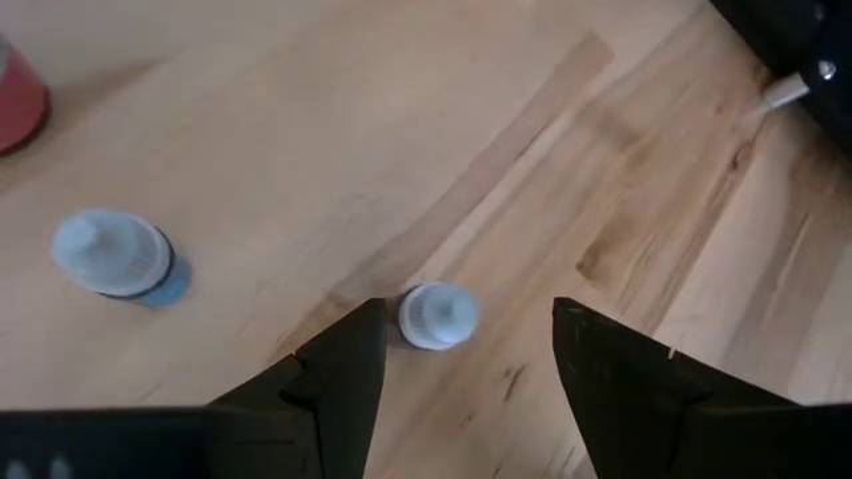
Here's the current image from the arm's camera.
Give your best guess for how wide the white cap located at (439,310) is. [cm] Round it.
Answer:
2
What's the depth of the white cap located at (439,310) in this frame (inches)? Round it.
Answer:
4
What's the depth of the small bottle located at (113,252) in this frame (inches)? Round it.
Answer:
3
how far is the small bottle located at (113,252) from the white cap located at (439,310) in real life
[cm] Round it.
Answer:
7
